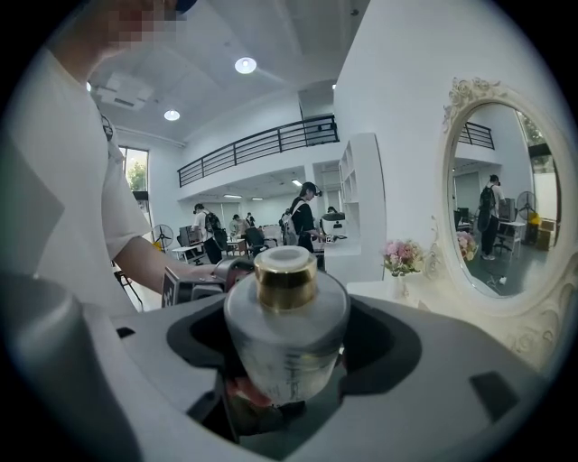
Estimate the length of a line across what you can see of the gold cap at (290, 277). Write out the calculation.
Real span: about 3.4 cm
Edges: (256, 277), (315, 277)
Apparent span = 315 - 256 = 59 px
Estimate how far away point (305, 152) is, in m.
3.117
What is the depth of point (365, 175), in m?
1.061
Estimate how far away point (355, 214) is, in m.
1.706
